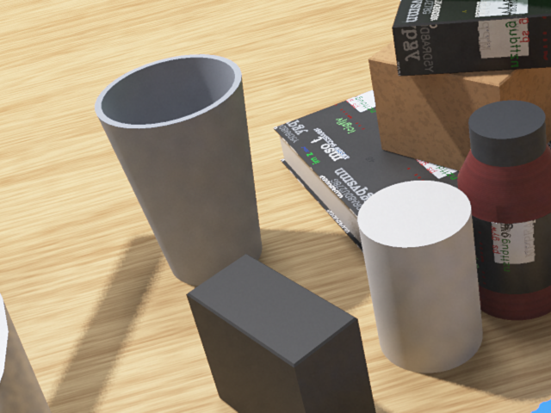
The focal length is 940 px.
Input: How far from the camera would you say the cylinder at (422, 274) is? Tell me briefly.
Output: I'd say 14.3 inches.
Input: From where this photo was taken, how far away is the cup at (187, 159)? Tell me briefly.
Output: It's 16.5 inches away.
Input: Camera-wise, the spot at pixel (426, 86) or the bottle at (516, 211), which is closer? Tell me briefly.
Output: The bottle at (516, 211) is in front.
Input: Distance of the spot at pixel (402, 17) from the lens? Tell me briefly.
Output: It's about 17.2 inches away.
Input: What depth would a depth sensor at the camera report for the spot at pixel (535, 190)? Tell me briefly.
Output: Depth: 14.7 inches.
